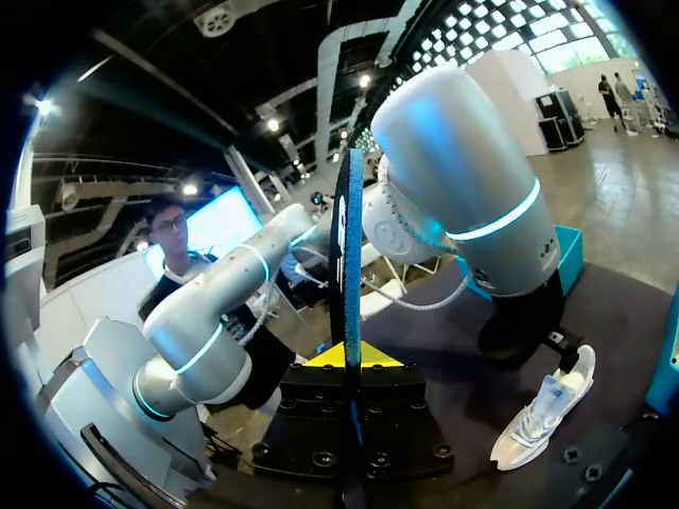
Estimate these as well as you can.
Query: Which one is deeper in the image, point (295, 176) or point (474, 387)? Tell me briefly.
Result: The more distant is point (295, 176).
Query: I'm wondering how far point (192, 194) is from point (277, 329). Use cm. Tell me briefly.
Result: About 462 cm apart.
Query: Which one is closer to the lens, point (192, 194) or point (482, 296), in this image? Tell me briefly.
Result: It's point (482, 296).
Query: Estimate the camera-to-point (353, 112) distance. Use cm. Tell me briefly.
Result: Its depth is about 639 cm.
